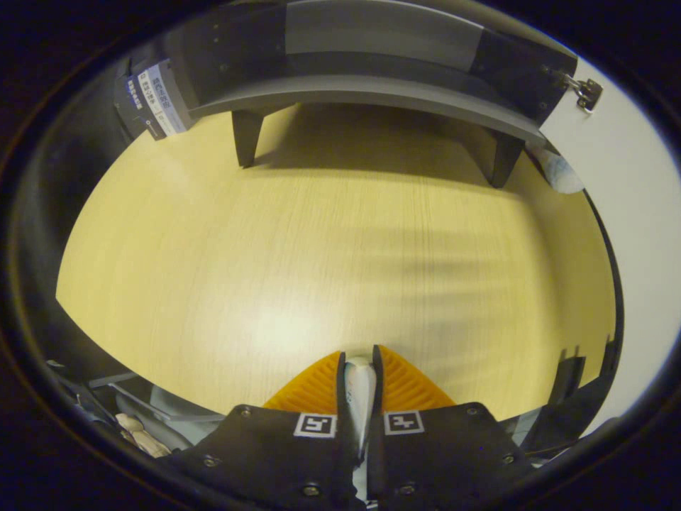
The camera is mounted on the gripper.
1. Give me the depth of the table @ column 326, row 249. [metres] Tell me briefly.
Estimated at 0.21 m.
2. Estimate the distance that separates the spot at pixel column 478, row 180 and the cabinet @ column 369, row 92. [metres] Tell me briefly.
The distance is about 0.19 m.
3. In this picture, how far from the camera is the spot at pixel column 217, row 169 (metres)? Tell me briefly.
Looks like 0.26 m.
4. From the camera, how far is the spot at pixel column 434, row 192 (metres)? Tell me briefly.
Maybe 0.23 m.
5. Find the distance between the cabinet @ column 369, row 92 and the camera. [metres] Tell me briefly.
Looks like 0.15 m.
